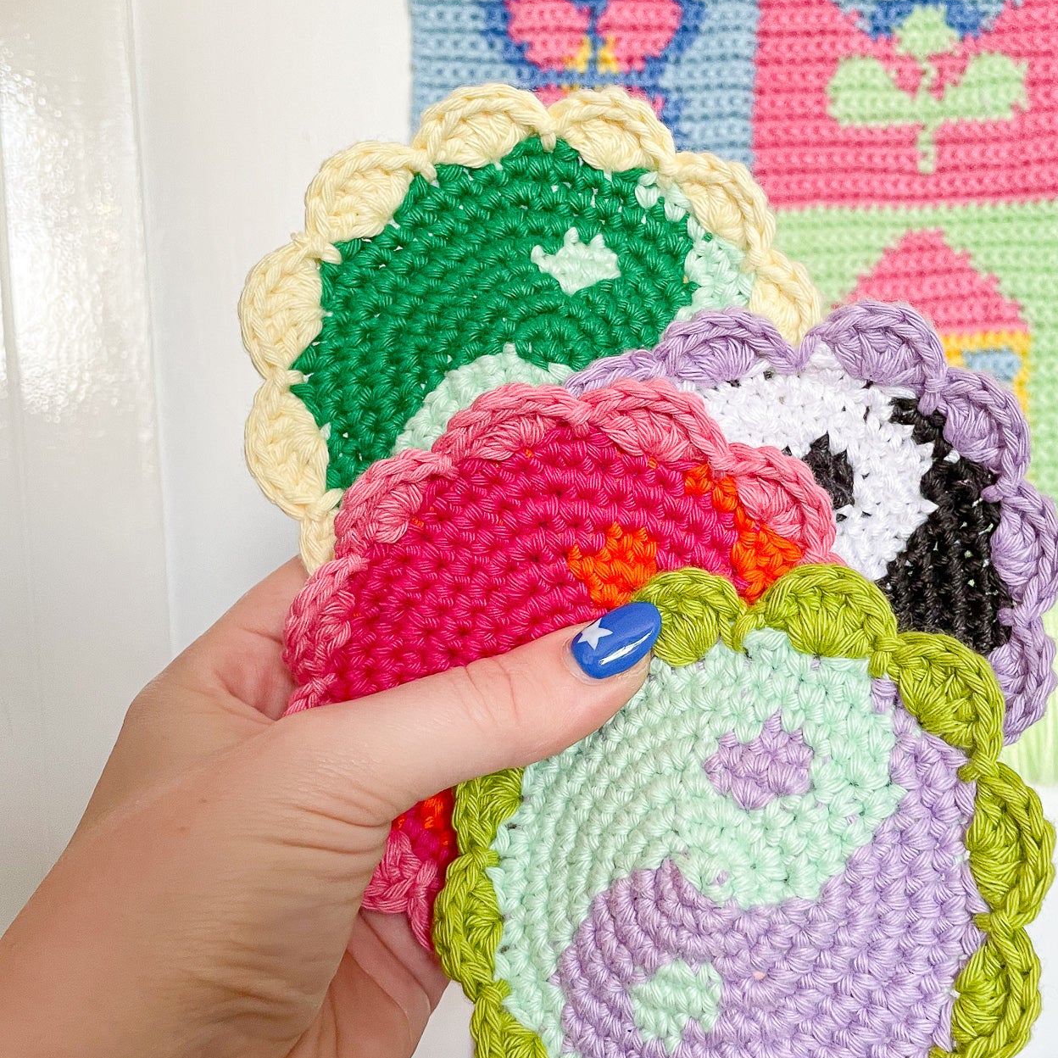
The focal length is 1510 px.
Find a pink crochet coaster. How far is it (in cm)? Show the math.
Location: (530, 552)
Edges: (291, 704), (722, 437)
Size in the image = sqrt((722 - 291)^2 + (704 - 437)^2) = 507 px
Actual size ≈ 11.0 cm
Depth = focal length * actual size / size in the image = 1510 * 11.0 / 507 = 32.8 cm
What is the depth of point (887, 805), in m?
0.315
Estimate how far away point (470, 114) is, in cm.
34.5
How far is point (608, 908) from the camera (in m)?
0.324
